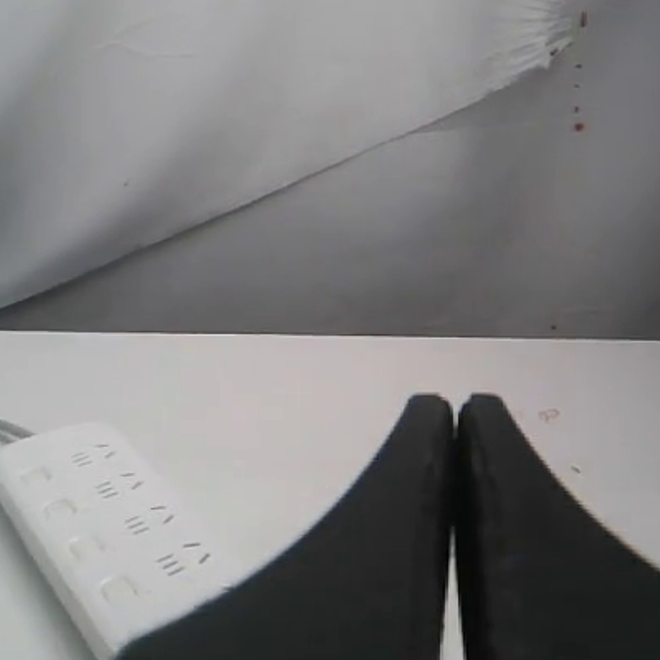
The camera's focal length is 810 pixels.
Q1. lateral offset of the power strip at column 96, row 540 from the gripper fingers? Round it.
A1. 18 cm left

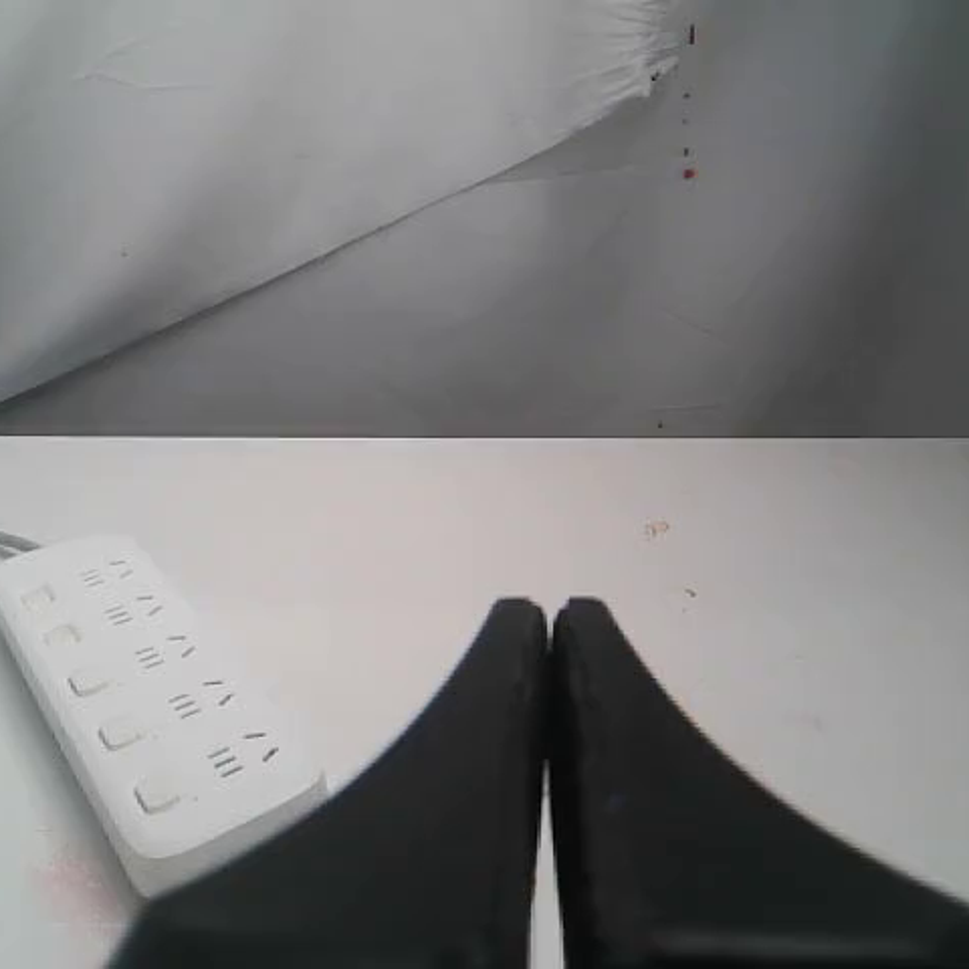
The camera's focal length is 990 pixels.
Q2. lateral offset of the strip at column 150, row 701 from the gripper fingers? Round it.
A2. 16 cm left

